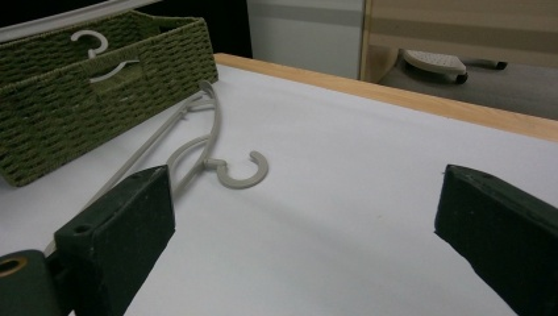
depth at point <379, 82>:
69.4 in
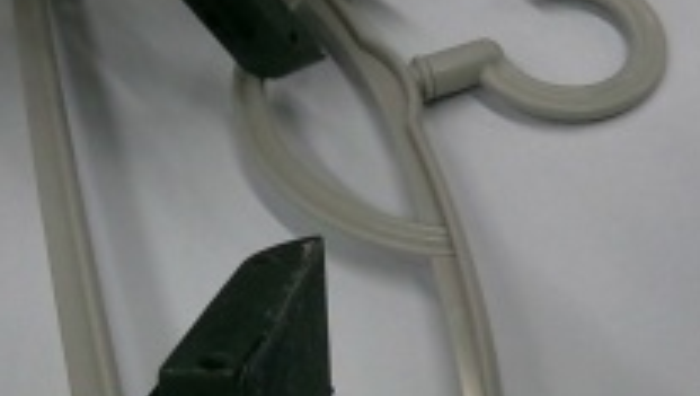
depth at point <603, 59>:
8.8 in
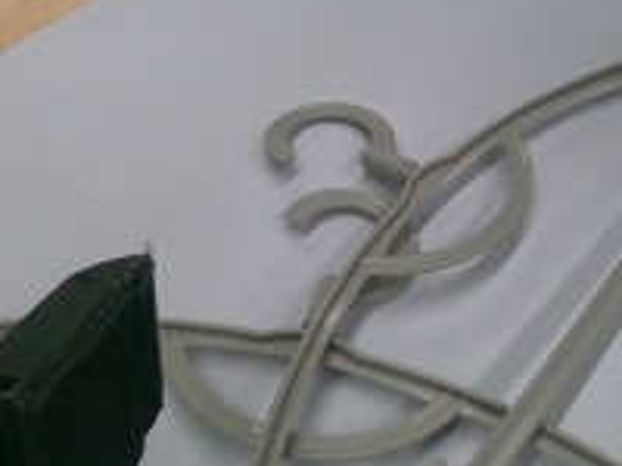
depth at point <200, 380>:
10.2 in
